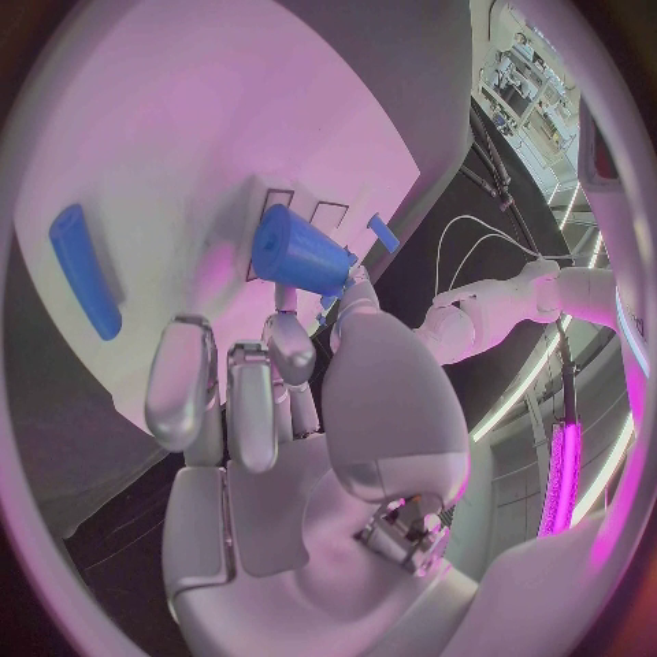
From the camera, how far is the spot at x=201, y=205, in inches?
Around 2.7 inches.

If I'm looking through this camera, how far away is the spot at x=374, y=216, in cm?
Somewhere near 20.5 centimeters.

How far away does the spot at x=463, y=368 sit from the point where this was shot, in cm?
Its depth is about 81.0 centimeters.

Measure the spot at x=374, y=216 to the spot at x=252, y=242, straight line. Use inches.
Close to 6.5 inches.

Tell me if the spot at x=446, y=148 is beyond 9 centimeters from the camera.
yep

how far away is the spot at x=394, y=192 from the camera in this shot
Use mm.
Its depth is about 219 millimeters.

